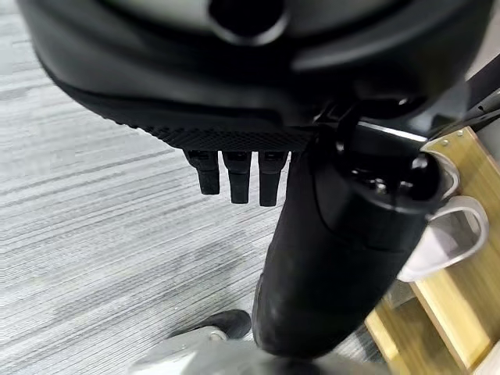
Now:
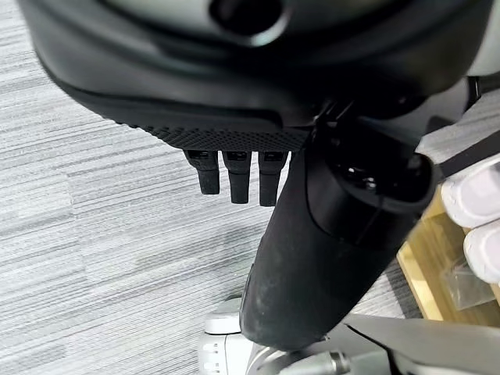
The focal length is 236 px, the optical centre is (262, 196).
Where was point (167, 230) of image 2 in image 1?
[92, 269]
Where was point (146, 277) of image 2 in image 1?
[67, 328]
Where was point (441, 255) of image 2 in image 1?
hidden
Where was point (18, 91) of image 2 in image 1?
out of view
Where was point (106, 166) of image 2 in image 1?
[12, 202]
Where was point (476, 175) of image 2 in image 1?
hidden
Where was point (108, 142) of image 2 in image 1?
[15, 175]
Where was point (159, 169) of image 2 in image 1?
[80, 201]
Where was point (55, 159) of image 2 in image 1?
out of view
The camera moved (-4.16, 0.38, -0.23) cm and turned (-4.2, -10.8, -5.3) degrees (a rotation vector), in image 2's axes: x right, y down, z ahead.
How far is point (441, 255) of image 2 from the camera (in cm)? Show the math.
Match in image 1: hidden, so can't triangulate
Depth ≈ 52.2 cm
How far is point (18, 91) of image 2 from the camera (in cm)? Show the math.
Match in image 1: out of view, so can't triangulate
Depth ≈ 60.7 cm
